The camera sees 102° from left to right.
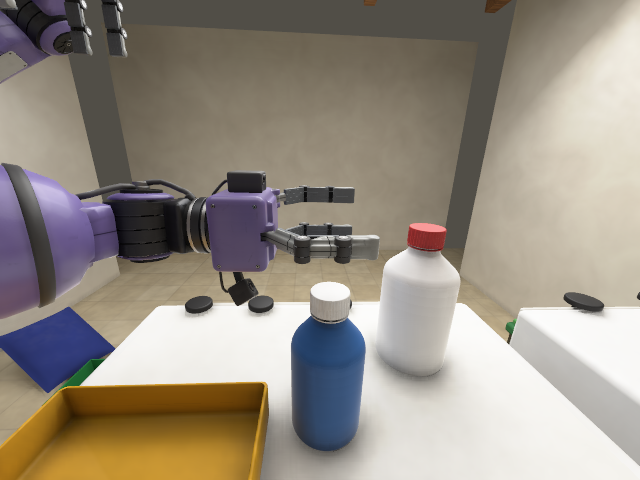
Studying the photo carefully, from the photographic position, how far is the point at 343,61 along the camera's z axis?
3132 millimetres

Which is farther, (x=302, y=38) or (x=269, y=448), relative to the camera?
(x=302, y=38)

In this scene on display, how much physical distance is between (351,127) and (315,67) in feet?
2.678

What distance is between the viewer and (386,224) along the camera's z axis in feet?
12.481

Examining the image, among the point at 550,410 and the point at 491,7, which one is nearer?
the point at 550,410

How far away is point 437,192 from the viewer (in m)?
3.695

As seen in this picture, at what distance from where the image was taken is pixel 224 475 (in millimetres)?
261

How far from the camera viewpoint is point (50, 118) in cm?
210.6

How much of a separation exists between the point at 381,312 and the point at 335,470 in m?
0.204

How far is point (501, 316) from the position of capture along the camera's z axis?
7.611ft

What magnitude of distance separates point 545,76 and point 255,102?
113.10 inches

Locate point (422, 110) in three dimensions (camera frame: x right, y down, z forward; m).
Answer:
(1.331, -1.682, 3.348)

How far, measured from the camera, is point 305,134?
336.4 centimetres

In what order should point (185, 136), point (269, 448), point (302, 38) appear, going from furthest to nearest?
point (185, 136) → point (302, 38) → point (269, 448)

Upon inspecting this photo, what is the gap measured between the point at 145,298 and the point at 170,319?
242.2 centimetres

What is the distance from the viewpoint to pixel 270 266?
3239 millimetres

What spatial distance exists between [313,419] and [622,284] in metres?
2.192

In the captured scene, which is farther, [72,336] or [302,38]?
[302,38]

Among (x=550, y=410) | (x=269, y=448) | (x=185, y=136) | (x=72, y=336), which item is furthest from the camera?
(x=185, y=136)

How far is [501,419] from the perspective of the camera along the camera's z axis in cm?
32.9

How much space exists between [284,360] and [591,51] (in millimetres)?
2669

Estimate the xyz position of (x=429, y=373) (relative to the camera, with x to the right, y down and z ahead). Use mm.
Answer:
(164, 201, 387)

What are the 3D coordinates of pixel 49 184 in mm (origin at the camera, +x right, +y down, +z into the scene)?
(-217, -45, 207)
